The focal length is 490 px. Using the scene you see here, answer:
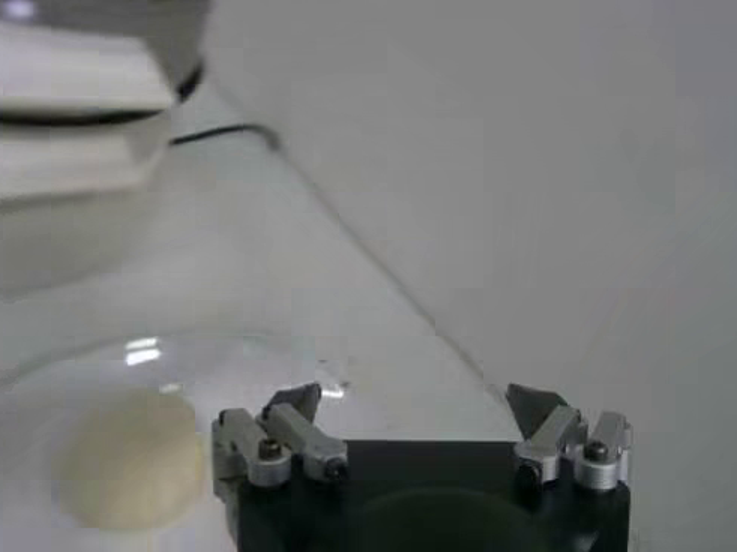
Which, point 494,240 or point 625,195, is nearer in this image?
point 625,195

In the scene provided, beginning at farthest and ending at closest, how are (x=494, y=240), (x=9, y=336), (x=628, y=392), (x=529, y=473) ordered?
(x=494, y=240) → (x=628, y=392) → (x=9, y=336) → (x=529, y=473)

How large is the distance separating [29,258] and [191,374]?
0.141 metres

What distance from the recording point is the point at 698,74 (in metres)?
0.338

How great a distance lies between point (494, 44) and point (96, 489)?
0.454m

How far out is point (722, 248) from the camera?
352mm

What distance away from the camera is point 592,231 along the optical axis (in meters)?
0.418

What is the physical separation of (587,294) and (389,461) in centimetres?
34.5

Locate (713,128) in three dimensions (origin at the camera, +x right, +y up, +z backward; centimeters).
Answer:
(24.8, 10.6, -33.9)

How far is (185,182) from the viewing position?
0.469 meters

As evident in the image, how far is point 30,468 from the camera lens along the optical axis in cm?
28.0

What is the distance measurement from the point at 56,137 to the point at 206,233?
19.0cm

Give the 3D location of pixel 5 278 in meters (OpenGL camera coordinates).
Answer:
(-0.245, -0.002, -0.341)

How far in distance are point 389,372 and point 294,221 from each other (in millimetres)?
182

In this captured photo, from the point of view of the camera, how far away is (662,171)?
1.208ft

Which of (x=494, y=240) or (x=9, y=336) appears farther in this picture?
(x=494, y=240)

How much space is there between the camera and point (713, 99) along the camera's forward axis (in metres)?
0.335

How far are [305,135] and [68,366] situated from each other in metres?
0.373

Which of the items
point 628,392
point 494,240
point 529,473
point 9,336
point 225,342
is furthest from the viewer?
point 494,240

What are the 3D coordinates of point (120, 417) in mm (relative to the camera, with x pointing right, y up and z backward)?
(-156, -90, -316)

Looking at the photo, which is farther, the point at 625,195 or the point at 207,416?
the point at 625,195

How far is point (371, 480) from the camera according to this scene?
5.61 inches

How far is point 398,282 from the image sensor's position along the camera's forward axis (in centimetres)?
52.7
